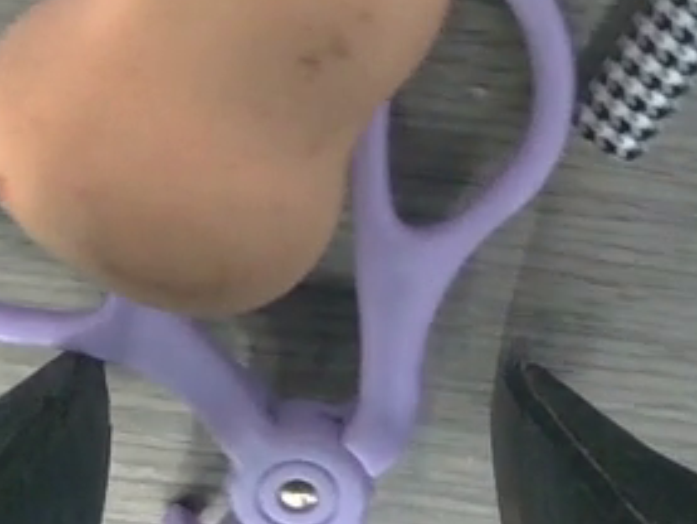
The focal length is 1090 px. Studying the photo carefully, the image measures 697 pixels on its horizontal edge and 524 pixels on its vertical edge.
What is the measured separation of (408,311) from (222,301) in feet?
0.105

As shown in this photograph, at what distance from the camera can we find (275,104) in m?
0.097

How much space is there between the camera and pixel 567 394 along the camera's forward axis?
0.128 metres

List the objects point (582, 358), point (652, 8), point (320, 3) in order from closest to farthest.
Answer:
point (320, 3) → point (652, 8) → point (582, 358)

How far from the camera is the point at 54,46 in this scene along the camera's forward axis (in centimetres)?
9.9

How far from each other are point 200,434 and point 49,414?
0.146 ft

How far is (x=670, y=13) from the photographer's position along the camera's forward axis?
11.5cm

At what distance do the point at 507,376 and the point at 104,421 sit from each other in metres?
0.051

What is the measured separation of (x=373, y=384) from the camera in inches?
5.36

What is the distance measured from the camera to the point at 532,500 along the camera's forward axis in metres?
0.118

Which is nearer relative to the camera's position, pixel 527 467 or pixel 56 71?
pixel 56 71

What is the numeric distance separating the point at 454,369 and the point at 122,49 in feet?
0.240

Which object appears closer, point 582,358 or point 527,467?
point 527,467

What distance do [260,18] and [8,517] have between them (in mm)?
50

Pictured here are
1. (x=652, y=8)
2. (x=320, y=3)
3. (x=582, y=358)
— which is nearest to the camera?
(x=320, y=3)

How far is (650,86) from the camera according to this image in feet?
0.389

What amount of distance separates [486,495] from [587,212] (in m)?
0.049

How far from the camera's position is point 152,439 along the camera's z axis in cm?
16.1

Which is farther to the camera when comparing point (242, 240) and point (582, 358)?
point (582, 358)

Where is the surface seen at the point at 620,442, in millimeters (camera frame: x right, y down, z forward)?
(27, 18, 111)

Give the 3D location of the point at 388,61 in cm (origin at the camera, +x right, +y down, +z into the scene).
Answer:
(0.4, -1.8, 9.9)

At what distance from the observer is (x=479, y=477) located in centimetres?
16.1

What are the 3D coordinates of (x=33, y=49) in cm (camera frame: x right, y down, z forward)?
(-2.9, -2.0, 10.0)
